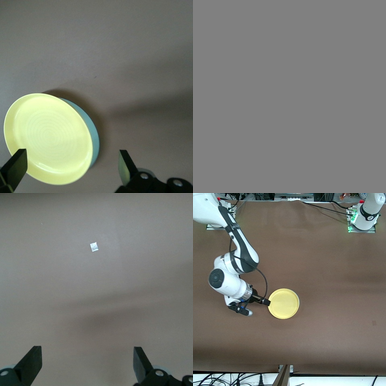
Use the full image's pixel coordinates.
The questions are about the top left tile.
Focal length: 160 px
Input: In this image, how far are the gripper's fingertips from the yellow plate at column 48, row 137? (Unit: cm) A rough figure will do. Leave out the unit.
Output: 14
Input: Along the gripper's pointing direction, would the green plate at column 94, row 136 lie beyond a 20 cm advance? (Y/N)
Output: N.
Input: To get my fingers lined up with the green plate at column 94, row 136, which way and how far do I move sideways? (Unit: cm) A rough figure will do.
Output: right: 3
